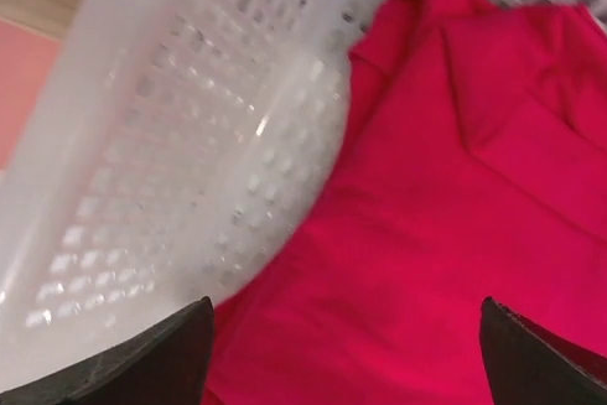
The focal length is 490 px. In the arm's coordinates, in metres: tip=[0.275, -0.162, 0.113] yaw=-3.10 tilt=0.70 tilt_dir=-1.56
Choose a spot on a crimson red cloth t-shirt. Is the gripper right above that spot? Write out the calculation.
Crimson red cloth t-shirt: at (519, 166)
Where the gripper would land: (341, 268)
Error right in the picture: about 0.074 m
Error up in the picture: about 0.044 m
Picture right, in the arm's axes = (cos(yaw), sin(yaw)) = (cos(-3.10), sin(-3.10)) = (-0.999, -0.042)
Picture up, in the arm's axes = (-sin(yaw), cos(yaw)) = (0.042, -0.999)
Move = error right * picture right + error up * picture up = 0.074 * (-0.999, -0.042) + 0.044 * (0.042, -0.999) = (-0.072, -0.047) m
New position = tip + move = (0.275, -0.162) + (-0.072, -0.047) = (0.203, -0.209) m
Distance to move = sqrt((-0.072)^2 + (-0.047)^2) = 0.086 m
Lined up (within 0.02 m)? 0.086 >= 0.02, so no
